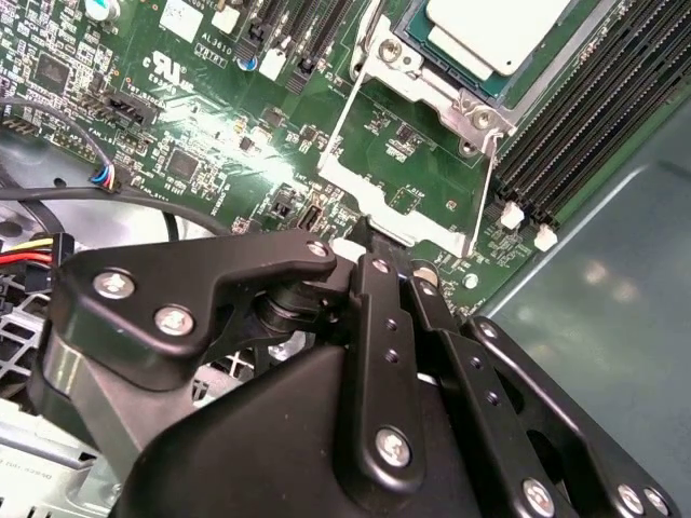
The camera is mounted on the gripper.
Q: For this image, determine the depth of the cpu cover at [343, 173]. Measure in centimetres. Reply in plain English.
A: It's about 18.9 centimetres away.
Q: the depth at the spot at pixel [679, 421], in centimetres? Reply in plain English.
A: 12.5 centimetres from the camera.
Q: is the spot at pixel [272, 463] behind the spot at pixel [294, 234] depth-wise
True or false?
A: false
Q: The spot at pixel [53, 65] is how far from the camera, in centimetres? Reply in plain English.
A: I'd say 16.5 centimetres.
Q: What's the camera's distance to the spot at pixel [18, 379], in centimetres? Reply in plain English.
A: The spot at pixel [18, 379] sits about 16.4 centimetres away.
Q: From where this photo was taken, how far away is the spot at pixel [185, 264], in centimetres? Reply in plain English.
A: It's 8.6 centimetres away.
